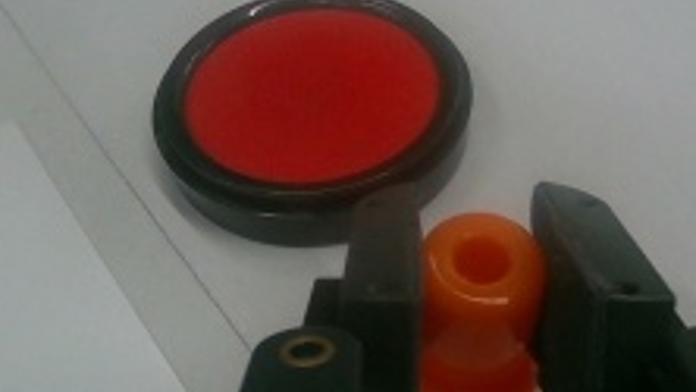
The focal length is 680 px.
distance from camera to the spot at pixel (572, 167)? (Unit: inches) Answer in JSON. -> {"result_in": 5.7}
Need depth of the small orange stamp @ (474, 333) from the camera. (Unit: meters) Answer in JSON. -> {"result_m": 0.088}
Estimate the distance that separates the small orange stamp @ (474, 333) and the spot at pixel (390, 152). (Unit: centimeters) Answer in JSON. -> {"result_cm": 5.6}
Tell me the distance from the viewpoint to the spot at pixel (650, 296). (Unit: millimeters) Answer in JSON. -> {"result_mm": 70}
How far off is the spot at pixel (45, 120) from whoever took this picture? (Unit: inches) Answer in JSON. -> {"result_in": 6.7}
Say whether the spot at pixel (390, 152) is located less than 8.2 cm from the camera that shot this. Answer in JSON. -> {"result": false}
